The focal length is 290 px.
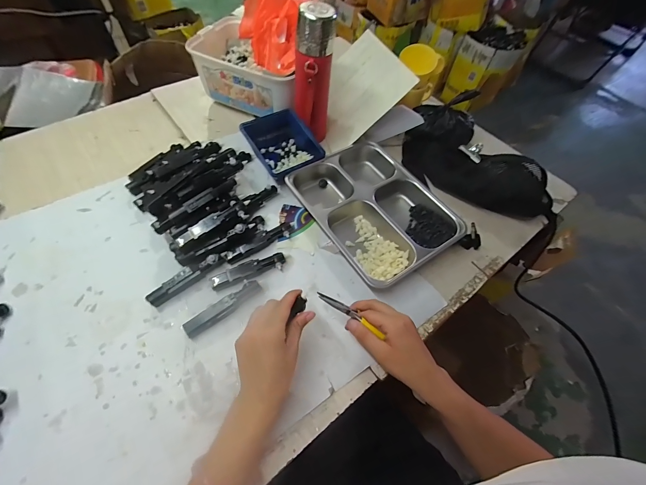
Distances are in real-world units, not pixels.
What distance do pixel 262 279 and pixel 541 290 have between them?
4.375ft

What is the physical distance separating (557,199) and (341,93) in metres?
0.51

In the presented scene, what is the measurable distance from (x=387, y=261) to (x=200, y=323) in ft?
0.97

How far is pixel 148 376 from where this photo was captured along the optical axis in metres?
0.39

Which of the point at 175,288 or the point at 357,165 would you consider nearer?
the point at 175,288

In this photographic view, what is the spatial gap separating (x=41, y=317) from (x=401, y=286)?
1.769ft

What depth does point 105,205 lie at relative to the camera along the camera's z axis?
0.52m

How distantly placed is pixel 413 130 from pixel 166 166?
48.7 centimetres

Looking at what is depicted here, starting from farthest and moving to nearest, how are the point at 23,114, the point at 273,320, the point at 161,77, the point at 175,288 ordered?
the point at 161,77
the point at 23,114
the point at 175,288
the point at 273,320

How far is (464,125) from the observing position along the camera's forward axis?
0.60 m

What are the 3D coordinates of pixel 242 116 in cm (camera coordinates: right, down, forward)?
(-18.3, -28.6, 65.1)

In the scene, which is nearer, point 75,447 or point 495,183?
point 75,447

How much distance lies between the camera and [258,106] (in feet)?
1.99

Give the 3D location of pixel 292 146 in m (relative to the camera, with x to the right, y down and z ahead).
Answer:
(-0.065, -0.201, 0.600)

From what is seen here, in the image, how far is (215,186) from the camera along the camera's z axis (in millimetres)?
478

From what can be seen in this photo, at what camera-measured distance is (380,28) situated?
1.54m

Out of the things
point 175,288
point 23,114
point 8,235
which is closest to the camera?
point 175,288

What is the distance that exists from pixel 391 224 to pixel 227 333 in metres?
0.31

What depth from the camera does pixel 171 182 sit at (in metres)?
0.46

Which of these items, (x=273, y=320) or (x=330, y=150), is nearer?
(x=273, y=320)

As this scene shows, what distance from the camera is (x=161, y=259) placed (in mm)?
475

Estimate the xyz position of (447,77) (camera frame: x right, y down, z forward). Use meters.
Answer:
(0.729, -0.965, 1.671)

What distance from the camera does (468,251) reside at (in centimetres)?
50.4
